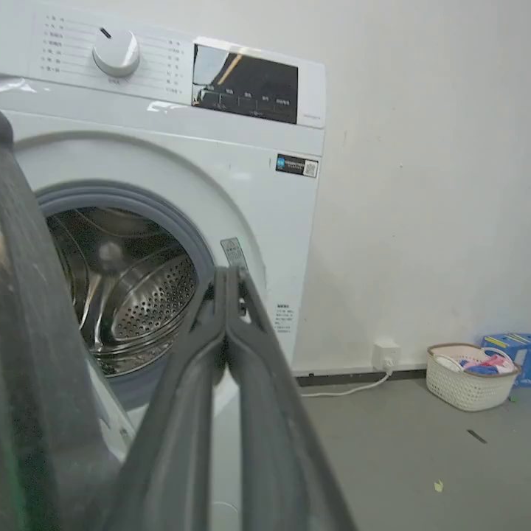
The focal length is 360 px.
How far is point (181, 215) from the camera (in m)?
0.51
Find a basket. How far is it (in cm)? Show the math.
Location: (471, 391)
Opposite edges: (427, 369), (511, 386)
Apparent size = √((511 − 427)² + (386 − 369)²) = 86 px
Physical size ≈ 29.2 cm
Distance = focal length × physical size ÷ apparent size = 360 × 29.2 ÷ 86 = 122.2 cm
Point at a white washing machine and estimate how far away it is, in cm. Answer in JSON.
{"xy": [167, 119], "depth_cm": 47.0}
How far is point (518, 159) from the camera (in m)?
1.32
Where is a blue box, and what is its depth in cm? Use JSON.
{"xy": [527, 347], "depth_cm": 139.1}
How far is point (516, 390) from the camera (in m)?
1.39
